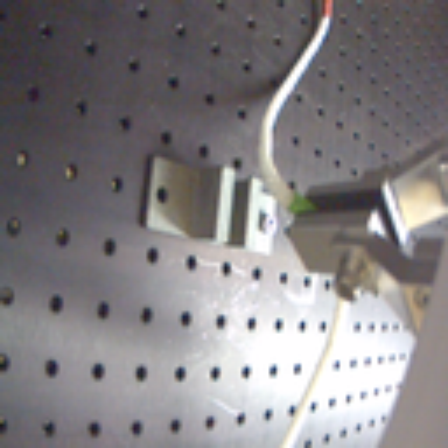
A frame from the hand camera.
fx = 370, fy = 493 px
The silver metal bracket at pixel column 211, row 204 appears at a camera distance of 0.19 meters.
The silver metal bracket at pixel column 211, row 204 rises 0.03 meters from the table.
